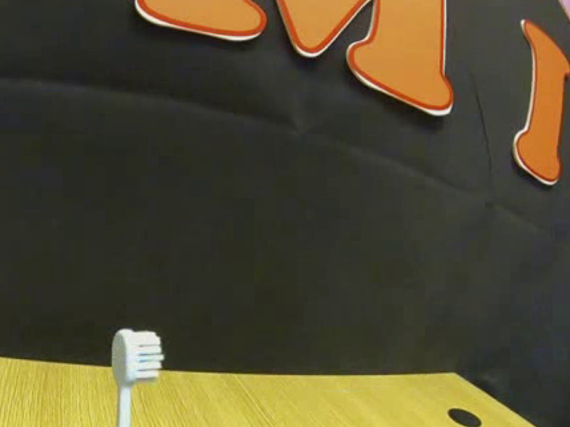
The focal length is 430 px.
### What's the range from the camera to pixel (380, 115) (centimetres)? Format: JSON
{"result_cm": 51.8}

### For pixel (396, 236) and pixel (169, 282), how much farther from the camera is the first (centimetres)? Format: JSON
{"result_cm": 13.1}

### Of pixel (151, 212) and pixel (304, 201), which has the smaller depth? Format: JSON
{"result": "pixel (151, 212)"}

### Which object lies further away from the lens, pixel (257, 370) or pixel (127, 123)? Format: JSON
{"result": "pixel (257, 370)"}

### how far pixel (380, 115) from pixel (169, 282)
I need it in centimetres. Format: JSON
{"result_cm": 34.6}

### Roughly how far is pixel (127, 123) from pixel (151, 212) in the actual scene (centimetres)? Format: JSON
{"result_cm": 10.7}

